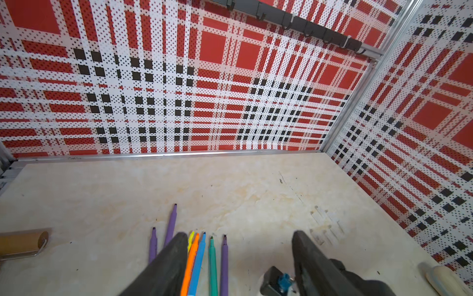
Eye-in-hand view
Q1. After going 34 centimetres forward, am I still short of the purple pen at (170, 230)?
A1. No.

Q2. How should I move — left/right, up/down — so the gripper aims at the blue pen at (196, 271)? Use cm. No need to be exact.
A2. 9 left and 27 down

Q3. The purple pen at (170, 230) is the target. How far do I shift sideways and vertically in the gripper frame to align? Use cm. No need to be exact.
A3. 16 left and 25 down

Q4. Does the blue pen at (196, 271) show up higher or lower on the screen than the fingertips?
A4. Lower.

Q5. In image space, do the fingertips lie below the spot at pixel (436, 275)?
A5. No.

